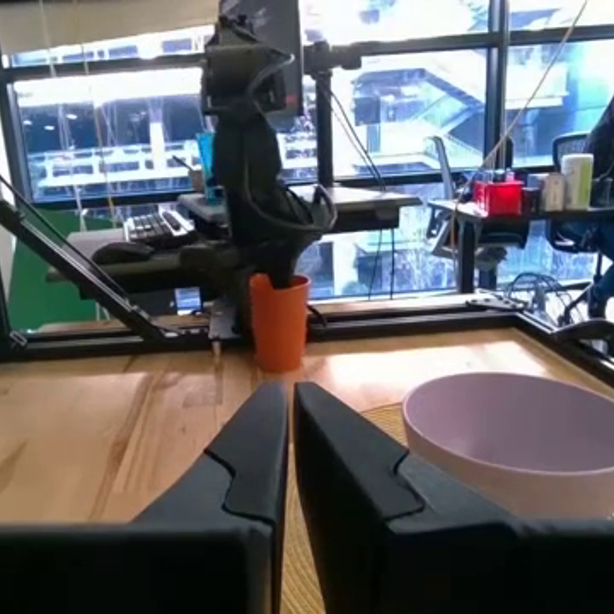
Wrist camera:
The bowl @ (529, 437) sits 361 millimeters from the gripper's fingertips.
